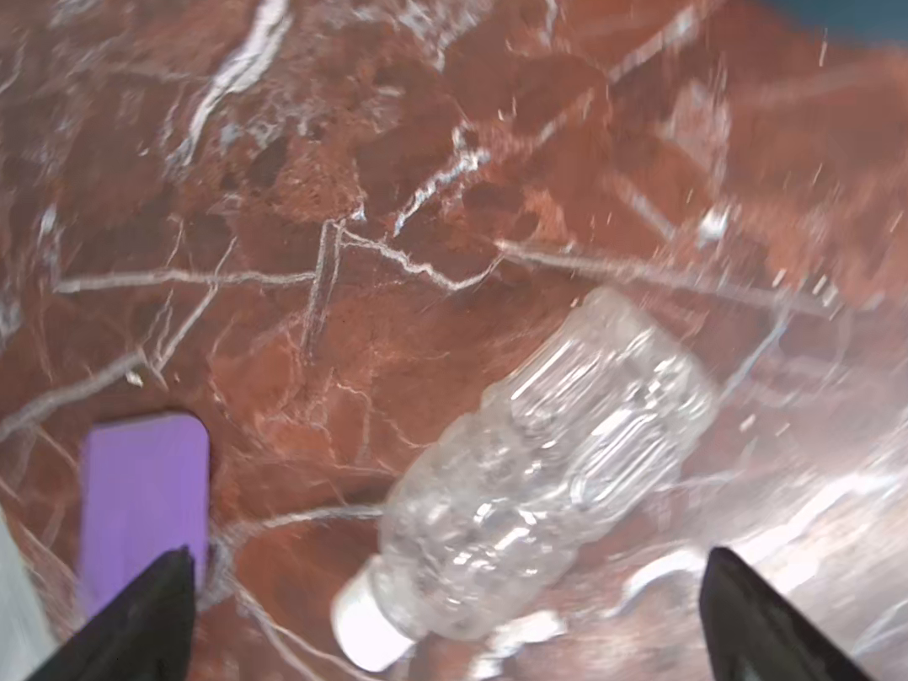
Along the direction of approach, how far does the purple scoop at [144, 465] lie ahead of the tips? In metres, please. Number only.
0.133
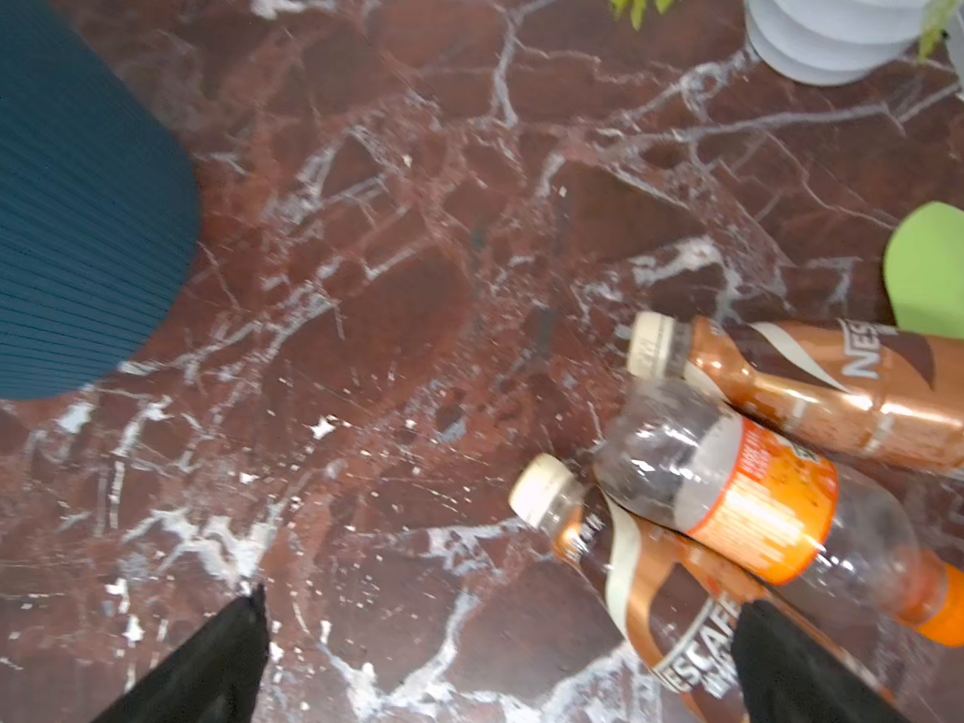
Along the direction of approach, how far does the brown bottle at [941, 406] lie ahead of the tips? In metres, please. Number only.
0.105
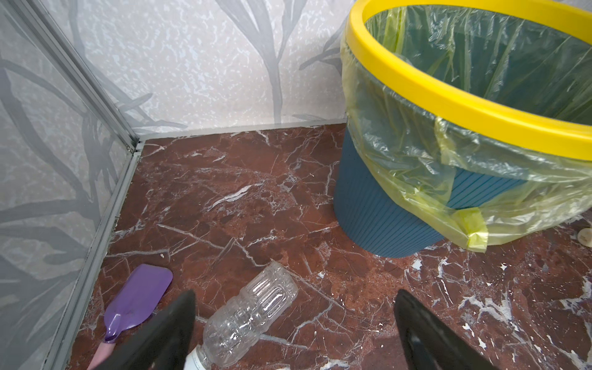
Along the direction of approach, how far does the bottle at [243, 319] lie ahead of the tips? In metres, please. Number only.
0.100
